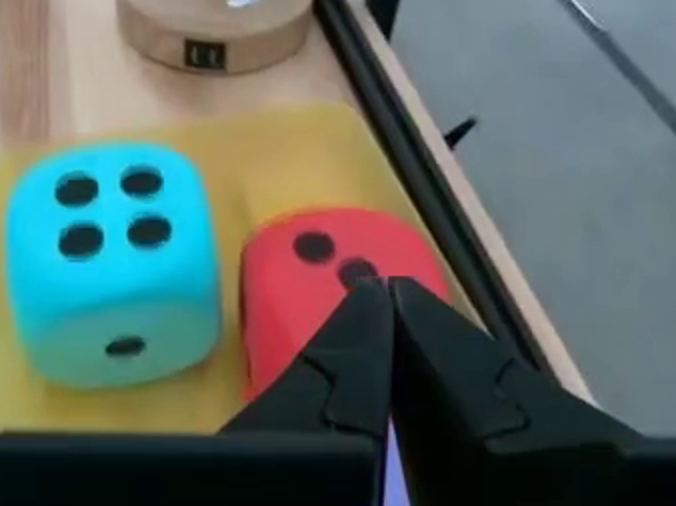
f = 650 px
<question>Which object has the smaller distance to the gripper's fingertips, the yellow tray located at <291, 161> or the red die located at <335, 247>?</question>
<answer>red die</answer>
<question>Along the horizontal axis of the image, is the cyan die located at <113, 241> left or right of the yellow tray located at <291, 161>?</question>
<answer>left</answer>
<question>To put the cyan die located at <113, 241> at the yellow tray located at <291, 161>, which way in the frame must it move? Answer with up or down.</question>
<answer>up</answer>
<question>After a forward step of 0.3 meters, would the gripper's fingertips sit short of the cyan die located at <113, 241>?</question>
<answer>no</answer>
